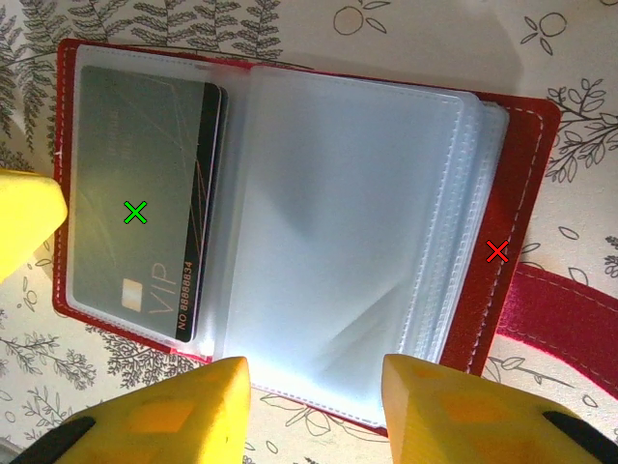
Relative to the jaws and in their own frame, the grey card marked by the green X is 6.0 centimeters to the left, 2.4 centimeters up and 4.9 centimeters forward.
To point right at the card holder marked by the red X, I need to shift 4.9 centimeters to the right and 2.4 centimeters up.
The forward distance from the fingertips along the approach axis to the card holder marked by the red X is 2.0 centimeters.
